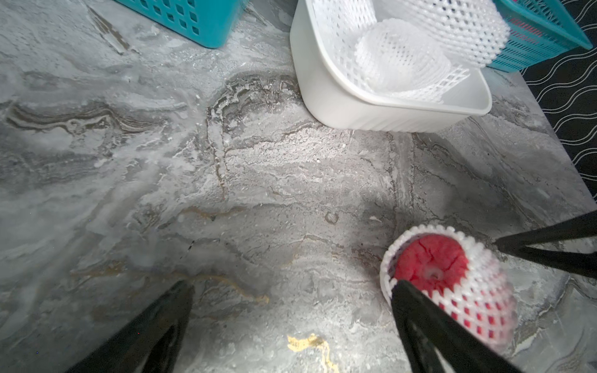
Q1. How far is the round red apple at [429, 258] from where the picture was taken?
A1. 14.9cm

Q2. What depth would a depth sensor at the camera report for point [94, 32]?
A2. 16.9cm

Q3. Compute the depth of point [104, 306] in camera coordinates.
A3. 12.0cm

Q4. What is the distance between the camera and point [520, 31]?
A4. 34.7cm

Q5. What distance separates point [186, 345] from the camera?
A5. 12.7cm

